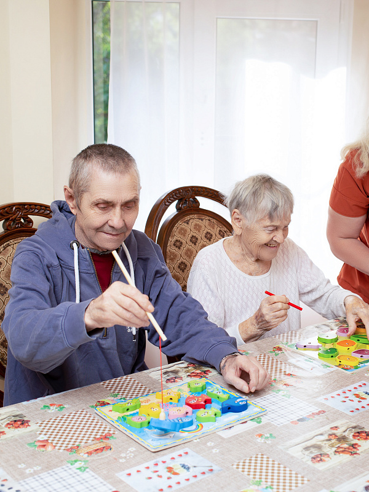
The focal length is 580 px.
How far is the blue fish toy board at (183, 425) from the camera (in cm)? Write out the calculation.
Edges: (96, 408), (266, 410)
Real span ≈ 35.6 cm
Span in pixels = √((266 - 96)² + (410 - 408)²) = 170 px
Depth = focal length × real span / span in pixels = 580 × 35.6 / 170 = 121.5 cm
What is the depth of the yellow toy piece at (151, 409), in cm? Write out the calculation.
Edges: (138, 410), (161, 410)
Real span ≈ 4.7 cm
Span in pixels = 161 - 138 = 23 px
Depth = focal length × real span / span in pixels = 580 × 4.7 / 23 = 118.5 cm
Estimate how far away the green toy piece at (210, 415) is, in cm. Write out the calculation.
Edges: (196, 416), (221, 414)
Real span ≈ 5.3 cm
Span in pixels = √((221 - 196)² + (416 - 414)²) = 25 px
Depth = focal length × real span / span in pixels = 580 × 5.3 / 25 = 123.0 cm
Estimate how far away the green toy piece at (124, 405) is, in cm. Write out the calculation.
Edges: (112, 410), (140, 402)
Real span ≈ 6.2 cm
Span in pixels = √((140 - 112)² + (410 - 402)²) = 29 px
Depth = focal length × real span / span in pixels = 580 × 6.2 / 29 = 124.0 cm
